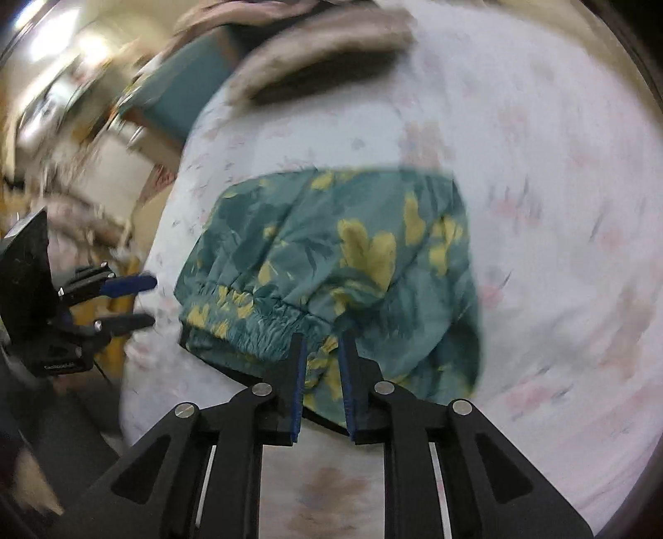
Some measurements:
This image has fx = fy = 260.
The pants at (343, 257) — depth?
16.5 cm.
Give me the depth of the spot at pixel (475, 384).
13.2 cm.
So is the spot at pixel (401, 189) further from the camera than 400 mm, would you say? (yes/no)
No.
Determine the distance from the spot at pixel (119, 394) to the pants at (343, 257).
41.5 cm.
